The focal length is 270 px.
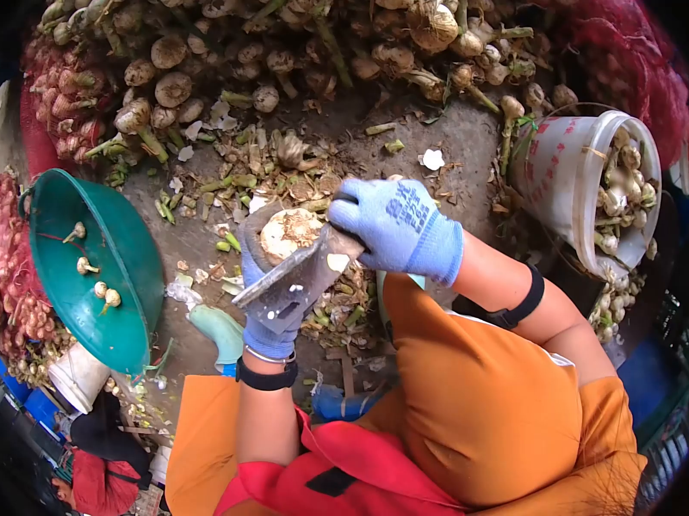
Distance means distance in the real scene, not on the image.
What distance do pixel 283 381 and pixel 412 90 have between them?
47.6 cm

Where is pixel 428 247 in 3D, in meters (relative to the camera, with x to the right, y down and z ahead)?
(0.079, -0.010, 0.238)

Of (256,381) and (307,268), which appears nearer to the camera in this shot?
(307,268)

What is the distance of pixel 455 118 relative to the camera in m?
0.40

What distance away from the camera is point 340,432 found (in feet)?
0.73

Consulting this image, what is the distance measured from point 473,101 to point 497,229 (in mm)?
257

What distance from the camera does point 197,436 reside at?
34.9 cm

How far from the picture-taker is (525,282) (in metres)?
0.23

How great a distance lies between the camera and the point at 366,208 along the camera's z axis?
0.743 ft

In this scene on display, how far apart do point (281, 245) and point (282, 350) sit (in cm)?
11.1

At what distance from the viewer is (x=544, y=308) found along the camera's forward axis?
224 millimetres

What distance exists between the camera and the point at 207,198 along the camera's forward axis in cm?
45.0

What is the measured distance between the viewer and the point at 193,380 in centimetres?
44.8

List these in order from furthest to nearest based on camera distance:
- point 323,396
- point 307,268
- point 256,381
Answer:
point 323,396 > point 256,381 > point 307,268

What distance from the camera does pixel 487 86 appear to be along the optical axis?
35.9 cm

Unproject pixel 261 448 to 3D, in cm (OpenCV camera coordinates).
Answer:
(-9.7, 22.9, 24.4)

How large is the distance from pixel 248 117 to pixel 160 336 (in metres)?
0.64

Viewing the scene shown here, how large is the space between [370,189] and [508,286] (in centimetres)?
17.2

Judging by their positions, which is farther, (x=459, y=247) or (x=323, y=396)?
(x=323, y=396)

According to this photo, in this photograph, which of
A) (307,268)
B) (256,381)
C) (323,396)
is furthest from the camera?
(323,396)

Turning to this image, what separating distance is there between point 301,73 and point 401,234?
0.33 m

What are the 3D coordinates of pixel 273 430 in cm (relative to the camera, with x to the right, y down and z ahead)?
(-8.0, 20.1, 25.2)
